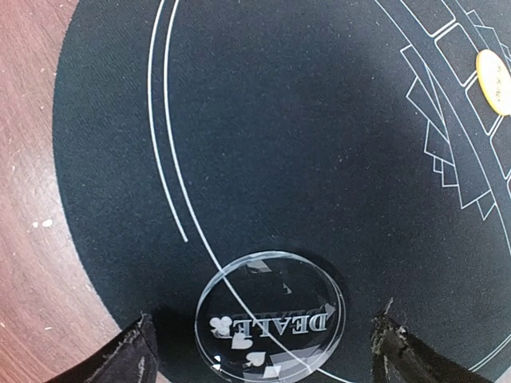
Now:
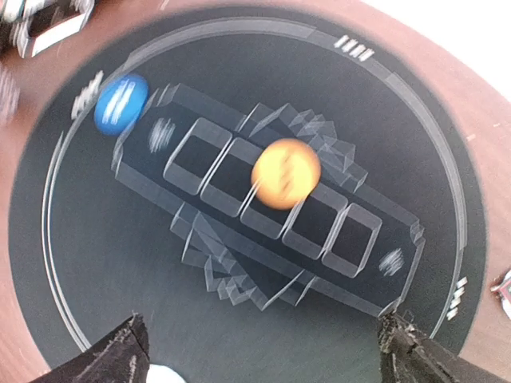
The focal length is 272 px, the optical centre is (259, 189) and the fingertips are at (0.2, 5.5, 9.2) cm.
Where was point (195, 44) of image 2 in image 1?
out of view
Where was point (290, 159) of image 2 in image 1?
[499, 73]
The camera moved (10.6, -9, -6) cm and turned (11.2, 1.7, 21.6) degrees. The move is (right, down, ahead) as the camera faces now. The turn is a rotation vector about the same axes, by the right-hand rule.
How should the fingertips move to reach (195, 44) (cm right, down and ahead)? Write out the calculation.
Same point in image 1: out of view, so can't triangulate
Depth ≈ 24.2 cm
Right of the camera ≈ -6.5 cm
Down from the camera ≈ -14.7 cm
Offset = (right, down, depth) − fingertips = (-6.5, -14.7, 24.2) − (0.2, 5.5, 9.2) = (-6.7, -20.2, 15.0) cm
Would closing now pinch that exact spot? no
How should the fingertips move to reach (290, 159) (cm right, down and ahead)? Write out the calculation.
Same point in image 1: (499, 73)
Lens distortion: too large to triangulate
Depth ≈ 21.4 cm
Right of the camera = (x − centre x) × depth / focal length = (290 − 259) × 21.4 / 272 = 2.4 cm
Down from the camera = (y − centre y) × depth / focal length = (159 − 189) × 21.4 / 272 = -2.4 cm
Offset = (right, down, depth) − fingertips = (2.4, -2.4, 21.4) − (0.2, 5.5, 9.2) = (2.2, -7.9, 12.2) cm
Would closing now pinch that exact spot? no
